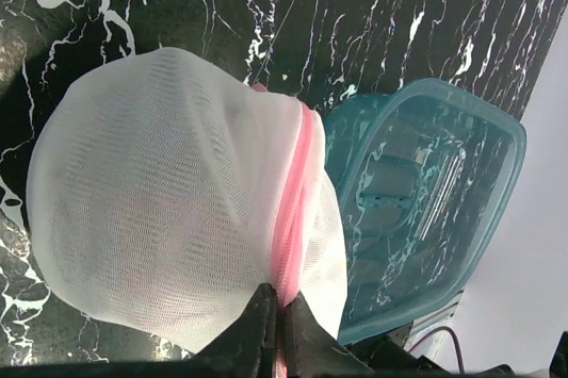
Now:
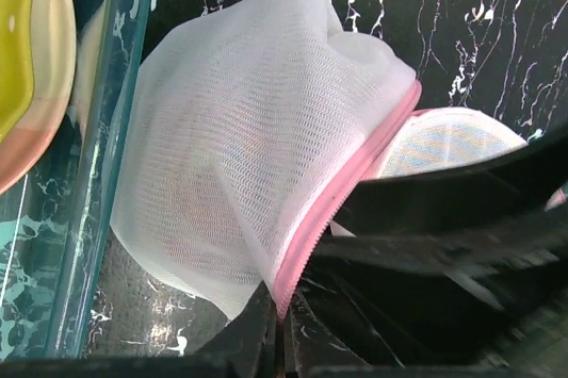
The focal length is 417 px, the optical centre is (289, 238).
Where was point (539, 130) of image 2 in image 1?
[352, 86]
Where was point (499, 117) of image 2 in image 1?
[307, 79]
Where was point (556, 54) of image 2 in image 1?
[365, 3]
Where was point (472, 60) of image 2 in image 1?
[270, 19]
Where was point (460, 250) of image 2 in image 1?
moved
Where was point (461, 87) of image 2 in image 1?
[260, 52]
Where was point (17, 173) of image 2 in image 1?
out of view
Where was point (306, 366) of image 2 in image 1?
on the gripper
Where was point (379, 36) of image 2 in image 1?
[142, 3]
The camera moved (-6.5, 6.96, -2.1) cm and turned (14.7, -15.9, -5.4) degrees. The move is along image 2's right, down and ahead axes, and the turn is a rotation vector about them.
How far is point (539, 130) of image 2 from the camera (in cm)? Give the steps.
In image 1: (352, 86)
Lens distortion: small
Without the rotation = (352, 86) rotated by (-14.7, 15.9, 5.4) degrees = (482, 204)
Disparity in y = 204 - 130 = 74 px
Pixels from centre = 204 - 238 = -34 px
Depth = (focal length * move down - pixels from centre * move ahead) / disparity = (417 * 6.96 - (-34) * (-2.1)) / 74 = (2902.32 - 71.4) / 74 = 2830.92 / 74 = 38.3 cm
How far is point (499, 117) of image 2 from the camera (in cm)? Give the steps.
In image 1: (307, 79)
Lens distortion: small
Without the rotation = (307, 79) rotated by (-14.7, 15.9, 5.4) degrees = (433, 196)
Disparity in y = 196 - 117 = 79 px
Pixels from centre = 196 - 238 = -42 px
Depth = (focal length * move down - pixels from centre * move ahead) / disparity = (417 * 6.96 - (-42) * (-2.1)) / 79 = (2902.32 - 88.2) / 79 = 2814.12 / 79 = 35.6 cm
